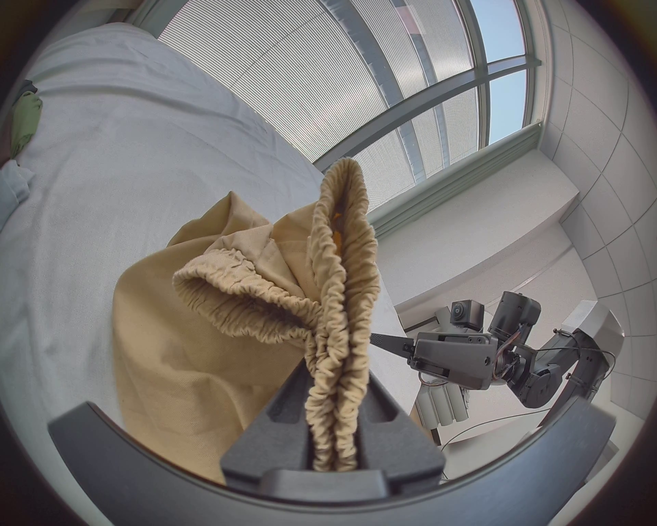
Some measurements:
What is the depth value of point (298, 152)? It's about 946 millimeters away.
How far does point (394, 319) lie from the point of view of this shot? 847 millimeters.
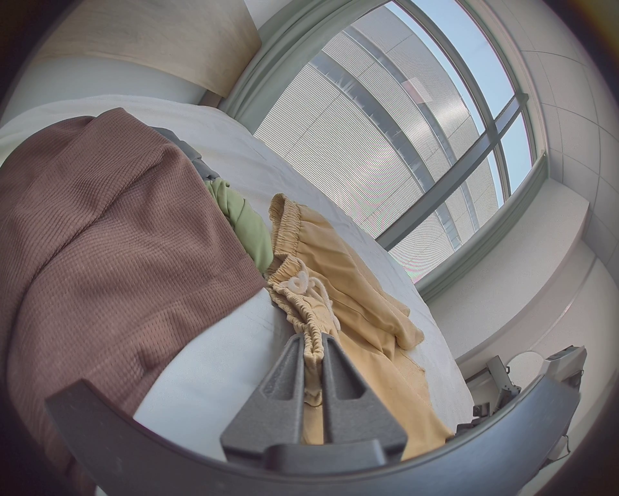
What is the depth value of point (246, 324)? It's about 112 millimeters away.
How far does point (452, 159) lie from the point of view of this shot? 1051 millimeters.
